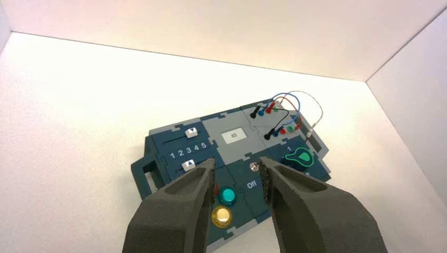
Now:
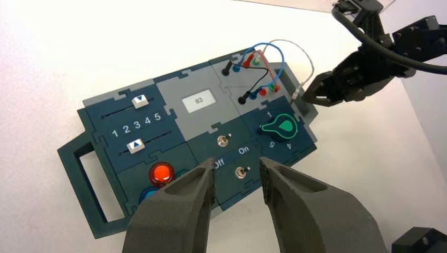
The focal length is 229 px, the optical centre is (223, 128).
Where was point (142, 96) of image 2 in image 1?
[193, 128]
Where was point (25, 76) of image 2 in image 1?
[97, 115]
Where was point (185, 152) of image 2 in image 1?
[226, 173]
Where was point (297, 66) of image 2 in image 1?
[308, 113]
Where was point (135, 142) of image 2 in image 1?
[189, 161]
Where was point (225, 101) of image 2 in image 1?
[254, 137]
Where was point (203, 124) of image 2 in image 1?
[237, 153]
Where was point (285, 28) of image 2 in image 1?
[293, 87]
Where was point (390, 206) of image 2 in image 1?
[407, 243]
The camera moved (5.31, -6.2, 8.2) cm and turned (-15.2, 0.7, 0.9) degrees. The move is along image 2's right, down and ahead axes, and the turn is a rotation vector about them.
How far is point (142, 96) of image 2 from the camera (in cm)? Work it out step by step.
Same point in image 1: (193, 128)
Lens distortion: small
Without the rotation = (193, 128) rotated by (15.2, -0.7, -0.9) degrees = (189, 66)
Parallax in x = 189 - 142 = 47 px
Pixels from centre = 189 - 223 = -34 px
Depth = (focal length × move right - pixels from centre × move ahead) / parallax = (229 × 5.31 - (-34) × 8.2) / 47 = (1215.99 - (-278.8)) / 47 = 1494.79 / 47 = 31.8 cm
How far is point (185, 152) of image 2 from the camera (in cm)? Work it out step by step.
Same point in image 1: (226, 173)
Lens distortion: small
Without the rotation = (226, 173) rotated by (15.2, -0.7, -0.9) degrees = (223, 112)
Parallax in y = 112 - 152 = -40 px
Pixels from centre = 112 - 128 = -16 px
Depth = (focal length × move down - pixels from centre × move ahead) / parallax = (229 × (-6.2) - (-16) × 8.2) / (-40) = (-1419.8 - (-131.2)) / (-40) = -1288.6 / (-40) = 32.2 cm
